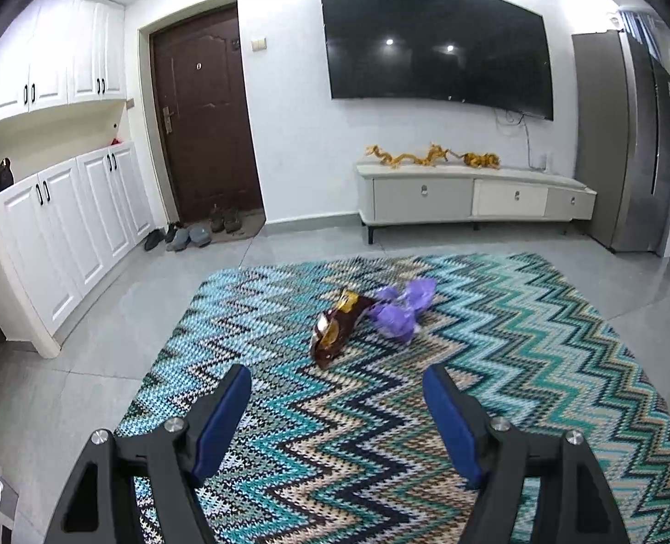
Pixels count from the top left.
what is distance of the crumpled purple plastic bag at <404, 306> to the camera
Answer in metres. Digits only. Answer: 0.27
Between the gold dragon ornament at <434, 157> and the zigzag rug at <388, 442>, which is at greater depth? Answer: gold dragon ornament
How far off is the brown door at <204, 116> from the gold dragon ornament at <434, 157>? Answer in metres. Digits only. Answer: 1.81
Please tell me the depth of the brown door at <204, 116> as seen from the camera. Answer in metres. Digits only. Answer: 1.90
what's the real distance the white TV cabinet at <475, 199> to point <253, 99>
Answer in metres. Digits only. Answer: 1.41
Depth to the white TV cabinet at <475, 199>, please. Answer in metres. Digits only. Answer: 1.44
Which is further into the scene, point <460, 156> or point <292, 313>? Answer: point <460, 156>
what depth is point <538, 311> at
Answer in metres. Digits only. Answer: 0.29
